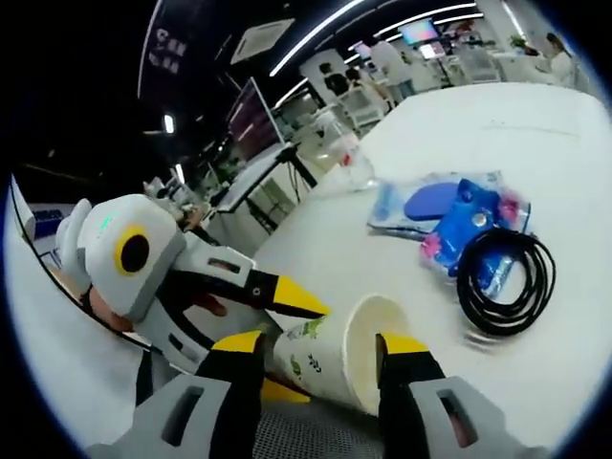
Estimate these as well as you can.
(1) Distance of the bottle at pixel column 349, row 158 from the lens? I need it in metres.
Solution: 0.365
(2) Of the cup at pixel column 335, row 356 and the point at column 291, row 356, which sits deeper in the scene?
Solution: point at column 291, row 356
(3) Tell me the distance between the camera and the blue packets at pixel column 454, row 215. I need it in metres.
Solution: 0.209
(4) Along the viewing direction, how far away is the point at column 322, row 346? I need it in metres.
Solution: 0.089
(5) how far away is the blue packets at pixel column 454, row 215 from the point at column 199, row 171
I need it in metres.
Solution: 4.390
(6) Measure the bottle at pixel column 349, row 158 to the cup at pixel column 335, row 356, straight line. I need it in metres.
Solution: 0.357
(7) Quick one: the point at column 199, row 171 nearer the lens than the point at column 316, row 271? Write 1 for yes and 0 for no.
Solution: 0
